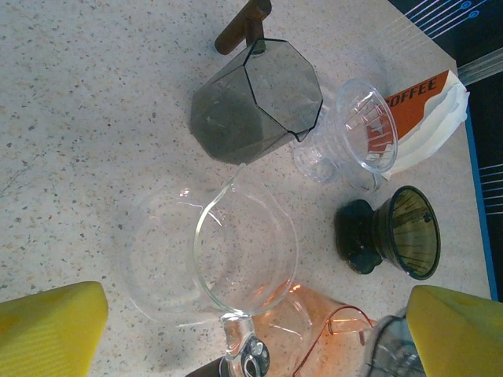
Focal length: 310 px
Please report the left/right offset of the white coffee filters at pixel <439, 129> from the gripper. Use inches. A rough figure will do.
Right: 10 inches
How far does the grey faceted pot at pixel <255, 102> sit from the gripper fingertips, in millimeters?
167 millimeters
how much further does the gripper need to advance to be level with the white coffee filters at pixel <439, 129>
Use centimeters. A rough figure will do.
34 centimeters
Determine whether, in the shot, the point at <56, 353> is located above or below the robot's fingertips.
Below
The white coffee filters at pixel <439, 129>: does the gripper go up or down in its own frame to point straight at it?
Down
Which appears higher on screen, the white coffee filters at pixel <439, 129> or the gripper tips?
The white coffee filters at pixel <439, 129>
